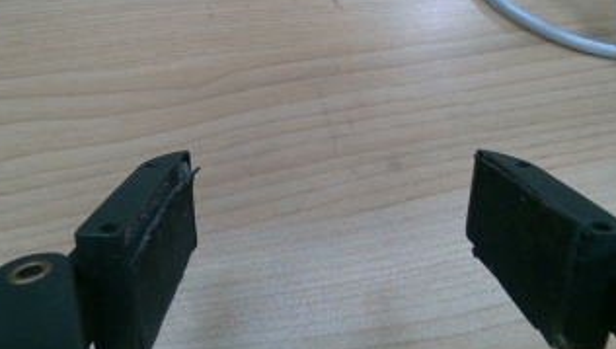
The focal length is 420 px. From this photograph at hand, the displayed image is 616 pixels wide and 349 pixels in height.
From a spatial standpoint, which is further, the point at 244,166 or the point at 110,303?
the point at 244,166

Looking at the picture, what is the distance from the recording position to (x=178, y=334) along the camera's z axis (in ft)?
0.422

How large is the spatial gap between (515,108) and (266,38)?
0.115 m

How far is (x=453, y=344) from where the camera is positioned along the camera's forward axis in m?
0.133

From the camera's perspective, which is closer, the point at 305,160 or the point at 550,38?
the point at 305,160

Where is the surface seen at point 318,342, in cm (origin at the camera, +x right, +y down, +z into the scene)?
(0.3, 5.1, 13.1)

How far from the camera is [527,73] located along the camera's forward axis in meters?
0.194

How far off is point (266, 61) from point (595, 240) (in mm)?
148

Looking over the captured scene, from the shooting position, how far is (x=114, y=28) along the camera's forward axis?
0.192 meters

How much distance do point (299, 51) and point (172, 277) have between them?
132mm

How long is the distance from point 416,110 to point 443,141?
18 millimetres

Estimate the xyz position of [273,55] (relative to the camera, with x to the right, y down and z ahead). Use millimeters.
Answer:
(-16, -54, 190)

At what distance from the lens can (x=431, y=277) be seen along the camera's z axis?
14.3 cm

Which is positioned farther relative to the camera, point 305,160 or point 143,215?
point 305,160

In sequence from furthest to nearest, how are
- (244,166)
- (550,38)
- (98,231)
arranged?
(550,38)
(244,166)
(98,231)

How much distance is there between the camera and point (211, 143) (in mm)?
164

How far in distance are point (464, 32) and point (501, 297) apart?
0.416 ft

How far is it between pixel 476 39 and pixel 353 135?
86 millimetres

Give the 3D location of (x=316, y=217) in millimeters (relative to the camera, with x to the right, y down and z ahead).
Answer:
(3, 15, 151)

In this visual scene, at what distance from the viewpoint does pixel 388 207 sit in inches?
6.11

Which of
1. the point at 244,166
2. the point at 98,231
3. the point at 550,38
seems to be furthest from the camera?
the point at 550,38

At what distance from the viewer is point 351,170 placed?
0.162 metres

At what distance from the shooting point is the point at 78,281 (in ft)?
0.217
